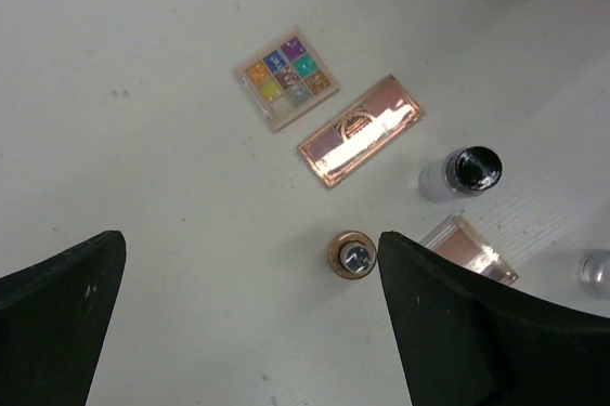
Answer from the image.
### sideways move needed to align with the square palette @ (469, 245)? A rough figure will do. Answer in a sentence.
The left/right gap between the gripper fingers and the square palette @ (469, 245) measures 7 inches to the right.

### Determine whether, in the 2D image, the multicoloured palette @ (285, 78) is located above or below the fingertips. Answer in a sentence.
The multicoloured palette @ (285, 78) appears above the fingertips in the 2D image.

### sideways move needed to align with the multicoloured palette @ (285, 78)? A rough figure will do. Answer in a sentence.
The left/right gap between the gripper fingers and the multicoloured palette @ (285, 78) measures 1 inch to the right.

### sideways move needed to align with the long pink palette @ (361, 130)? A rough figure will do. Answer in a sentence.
The left/right gap between the gripper fingers and the long pink palette @ (361, 130) measures 3 inches to the right.

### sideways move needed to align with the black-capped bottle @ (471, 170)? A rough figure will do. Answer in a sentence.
The left/right gap between the gripper fingers and the black-capped bottle @ (471, 170) measures 5 inches to the right.

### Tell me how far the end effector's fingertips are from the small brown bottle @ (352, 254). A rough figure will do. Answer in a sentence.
From the fingertips, the distance to the small brown bottle @ (352, 254) comes to 6 inches.

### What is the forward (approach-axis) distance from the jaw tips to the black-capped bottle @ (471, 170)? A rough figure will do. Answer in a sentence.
The remaining forward travel before the fingers are even with the black-capped bottle @ (471, 170) is 4 inches.

